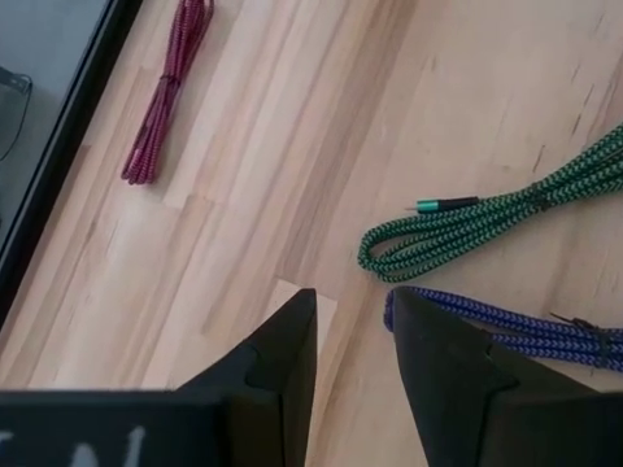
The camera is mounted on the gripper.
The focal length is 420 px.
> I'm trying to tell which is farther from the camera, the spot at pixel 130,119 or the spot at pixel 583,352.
the spot at pixel 130,119
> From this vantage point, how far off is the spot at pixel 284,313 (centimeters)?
roughly 9.0 cm
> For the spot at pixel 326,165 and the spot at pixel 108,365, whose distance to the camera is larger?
the spot at pixel 108,365
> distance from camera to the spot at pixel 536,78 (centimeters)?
roughly 20.6 cm
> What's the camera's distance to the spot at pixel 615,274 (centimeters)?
roughly 17.1 cm
